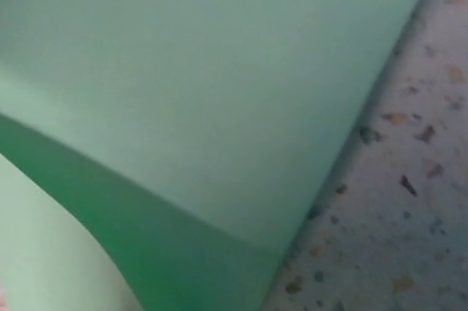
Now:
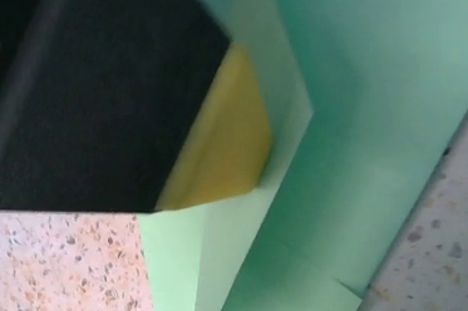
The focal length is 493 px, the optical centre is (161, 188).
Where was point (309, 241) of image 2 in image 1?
[170, 275]
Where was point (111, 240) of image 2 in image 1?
out of view
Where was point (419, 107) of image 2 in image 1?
[316, 124]
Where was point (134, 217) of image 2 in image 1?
out of view
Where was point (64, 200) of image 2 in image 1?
moved
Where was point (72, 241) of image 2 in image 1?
out of view
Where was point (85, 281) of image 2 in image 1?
out of view
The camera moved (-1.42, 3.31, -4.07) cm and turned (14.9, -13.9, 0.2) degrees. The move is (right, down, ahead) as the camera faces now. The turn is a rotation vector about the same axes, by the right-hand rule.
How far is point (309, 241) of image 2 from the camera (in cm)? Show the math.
In image 1: (170, 275)
Lens distortion: small
With the camera's turn undone = (170, 275) rotated by (-14.9, 13.9, -0.2) degrees = (300, 423)
Shift in y = 423 - 241 = 182 px
Pixels from centre = 423 - 188 = 235 px
Depth = (focal length × move down - pixels from centre × move ahead) / shift = (493 × 3.31 - 235 × (-4.07)) / 182 = (1631.83 - (-956.45)) / 182 = 2588.28 / 182 = 14.2 cm
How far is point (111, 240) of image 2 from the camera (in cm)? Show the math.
In image 1: out of view, so can't triangulate
Depth ≈ 18.5 cm
